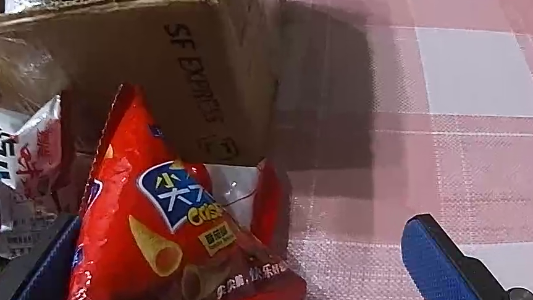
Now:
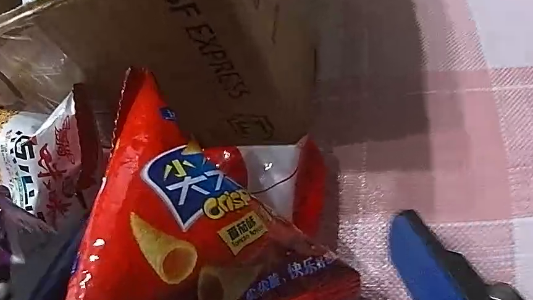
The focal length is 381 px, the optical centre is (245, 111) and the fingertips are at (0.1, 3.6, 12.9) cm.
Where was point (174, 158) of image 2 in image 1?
[163, 171]
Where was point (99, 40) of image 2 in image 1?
[93, 54]
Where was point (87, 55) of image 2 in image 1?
[76, 66]
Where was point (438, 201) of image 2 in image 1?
[376, 225]
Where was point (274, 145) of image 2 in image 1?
[238, 165]
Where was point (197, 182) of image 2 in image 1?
[183, 193]
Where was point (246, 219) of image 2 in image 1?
[220, 228]
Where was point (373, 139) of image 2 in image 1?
[322, 167]
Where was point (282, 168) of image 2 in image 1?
[244, 186]
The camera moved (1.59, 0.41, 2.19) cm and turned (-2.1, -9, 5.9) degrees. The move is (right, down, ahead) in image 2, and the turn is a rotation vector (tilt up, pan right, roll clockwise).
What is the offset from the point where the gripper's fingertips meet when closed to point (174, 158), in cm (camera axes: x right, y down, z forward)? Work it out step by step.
Same point in image 1: (163, 171)
Lens distortion: small
With the camera's turn undone = (163, 171) rotated by (2.1, 9, -5.9) degrees = (230, 161)
Shift in x = 230 - 174 = 56 px
Pixels from centre = 230 - 245 = -15 px
Depth = (focal length * move right - pixels from centre * move ahead) / shift = (381 * 1.59 - (-15) * 2.19) / 56 = (605.79 - (-32.85)) / 56 = 638.64 / 56 = 11.4 cm
Right of the camera = (x - centre x) * depth / focal length = (174 - 245) * 11.4 / 381 = -2.1 cm
Down from the camera = (y - centre y) * depth / focal length = (158 - 111) * 11.4 / 381 = 1.4 cm
From the fingertips = (right, down, depth) - fingertips = (-2.1, 1.4, 11.4) - (0.1, 3.6, 12.9) = (-2.2, -2.2, -1.5) cm
If I closed now, would that point be between the fingertips? no
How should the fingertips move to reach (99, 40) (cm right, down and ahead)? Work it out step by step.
Same point in image 1: (93, 54)
Lens distortion: small
With the camera's turn undone = (93, 54) rotated by (2.1, 9, -5.9) degrees = (153, 55)
Shift in x = 153 - 99 = 54 px
Pixels from centre = 153 - 245 = -92 px
Depth = (focal length * move right - pixels from centre * move ahead) / shift = (381 * 1.59 - (-92) * 2.19) / 54 = (605.79 - (-201.48)) / 54 = 807.27 / 54 = 14.9 cm
Right of the camera ~ -6.1 cm
Down from the camera ~ -3.0 cm
From the fingertips = (right, down, depth) - fingertips = (-6.1, -3.0, 14.9) - (0.1, 3.6, 12.9) = (-6.2, -6.6, 2.0) cm
If I closed now, would that point be between the fingertips? no
